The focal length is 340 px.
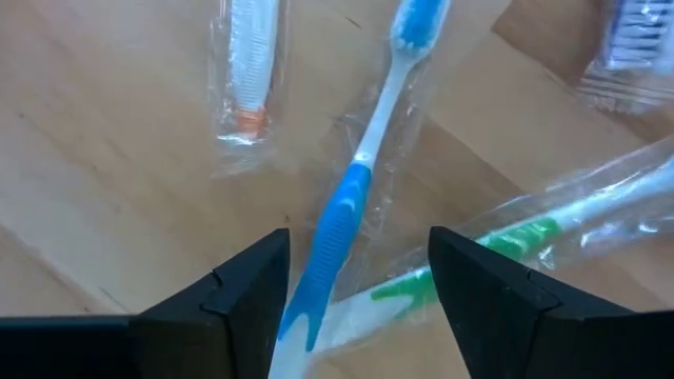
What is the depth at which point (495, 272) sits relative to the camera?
0.243ft

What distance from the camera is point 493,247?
0.347 feet

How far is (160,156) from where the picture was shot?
0.12m

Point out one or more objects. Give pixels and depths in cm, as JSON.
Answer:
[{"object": "orange-tipped wrapped brush", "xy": [244, 73], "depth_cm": 10.7}, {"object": "blue toothbrush", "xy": [353, 190], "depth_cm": 10.4}, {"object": "green toothbrush", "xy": [517, 242], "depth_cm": 10.4}]

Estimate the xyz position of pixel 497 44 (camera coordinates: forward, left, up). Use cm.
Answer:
(9.8, -4.7, 4.1)

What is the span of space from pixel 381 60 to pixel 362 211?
0.152 feet

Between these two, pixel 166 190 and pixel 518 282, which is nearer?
pixel 518 282

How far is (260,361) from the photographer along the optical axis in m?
0.08

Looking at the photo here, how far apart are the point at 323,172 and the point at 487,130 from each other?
5.2cm

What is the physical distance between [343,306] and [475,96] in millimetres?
79

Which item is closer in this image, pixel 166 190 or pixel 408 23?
pixel 408 23

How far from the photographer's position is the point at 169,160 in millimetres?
120

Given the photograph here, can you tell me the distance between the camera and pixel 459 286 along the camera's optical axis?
0.284ft

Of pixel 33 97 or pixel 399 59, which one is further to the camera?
pixel 33 97

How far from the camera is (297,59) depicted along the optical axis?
107 mm

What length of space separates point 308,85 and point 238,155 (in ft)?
0.11

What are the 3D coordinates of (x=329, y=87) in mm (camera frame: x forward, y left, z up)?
(108, 2, 31)

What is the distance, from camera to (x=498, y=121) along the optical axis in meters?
0.10
